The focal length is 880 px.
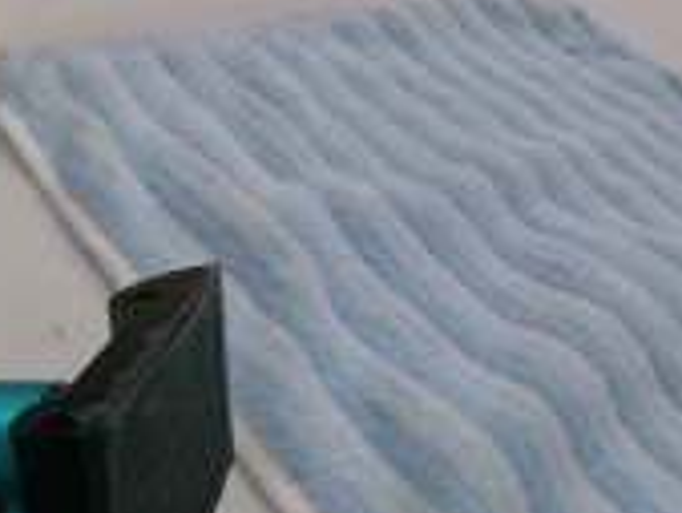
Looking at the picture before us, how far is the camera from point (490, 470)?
18.7cm

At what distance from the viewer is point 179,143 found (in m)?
0.266

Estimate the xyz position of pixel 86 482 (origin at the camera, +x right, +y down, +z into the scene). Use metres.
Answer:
(-0.019, 0.017, 0.067)

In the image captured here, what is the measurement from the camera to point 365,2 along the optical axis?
1.227 feet

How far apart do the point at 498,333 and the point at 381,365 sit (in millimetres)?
35

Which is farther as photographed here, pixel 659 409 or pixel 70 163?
pixel 70 163

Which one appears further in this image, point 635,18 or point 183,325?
point 635,18

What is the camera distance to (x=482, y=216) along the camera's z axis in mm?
263

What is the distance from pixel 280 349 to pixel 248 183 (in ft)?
0.219

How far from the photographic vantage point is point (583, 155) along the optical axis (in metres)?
0.304

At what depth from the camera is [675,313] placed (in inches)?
9.50

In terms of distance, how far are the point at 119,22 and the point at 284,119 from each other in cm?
7.9

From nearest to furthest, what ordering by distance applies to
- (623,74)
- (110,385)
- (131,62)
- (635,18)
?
(110,385) → (131,62) → (623,74) → (635,18)

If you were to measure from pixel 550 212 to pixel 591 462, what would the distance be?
100 millimetres

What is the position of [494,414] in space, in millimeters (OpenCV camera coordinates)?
(36, 37, 200)

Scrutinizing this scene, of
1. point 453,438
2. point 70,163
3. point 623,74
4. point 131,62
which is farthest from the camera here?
point 623,74

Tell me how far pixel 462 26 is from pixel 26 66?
177 mm

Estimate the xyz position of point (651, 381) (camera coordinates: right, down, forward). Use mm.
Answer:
(80, 32, 218)

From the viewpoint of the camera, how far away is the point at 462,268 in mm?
241

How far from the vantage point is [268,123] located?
285 millimetres

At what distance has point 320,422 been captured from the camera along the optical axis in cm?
19.0

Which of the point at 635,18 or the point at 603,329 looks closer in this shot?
the point at 603,329
